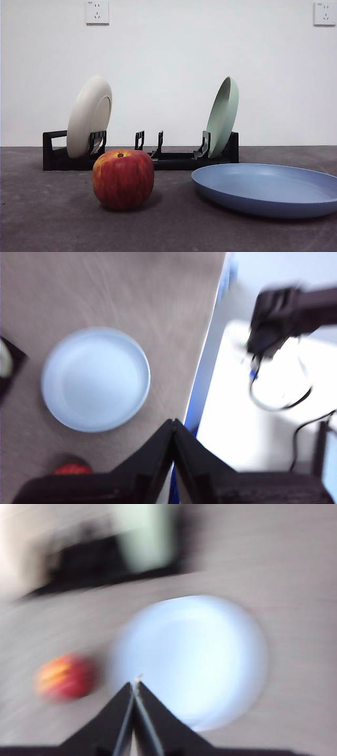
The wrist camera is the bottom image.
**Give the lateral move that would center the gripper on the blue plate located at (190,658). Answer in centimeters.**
8.0 cm to the right.

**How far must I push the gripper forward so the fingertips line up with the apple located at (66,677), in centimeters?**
27.9 cm.

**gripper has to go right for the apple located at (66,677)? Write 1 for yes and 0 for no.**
0

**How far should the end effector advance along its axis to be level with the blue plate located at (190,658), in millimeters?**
273 mm.

